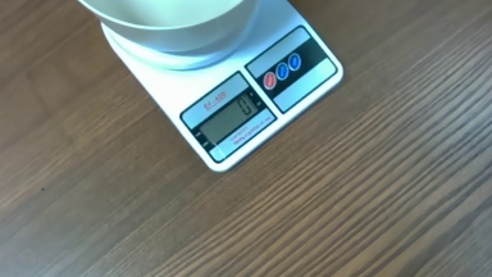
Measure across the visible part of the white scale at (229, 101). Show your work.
True span ≈ 15.0 cm
Edges: (159, 104), (287, 2)
Span in the image = √((287 - 159)² + (104 - 2)²) = 164 px
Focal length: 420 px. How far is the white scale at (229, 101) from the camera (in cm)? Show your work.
Depth = focal length × true span / span in the image = 420 × 15.0 / 164 = 38.4 cm
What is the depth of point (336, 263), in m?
0.364
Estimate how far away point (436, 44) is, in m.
0.402
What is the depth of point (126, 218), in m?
0.363
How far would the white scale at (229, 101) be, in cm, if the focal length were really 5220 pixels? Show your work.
Depth = focal length × true span / span in the image = 5220 × 15.0 / 164 = 477.4 cm
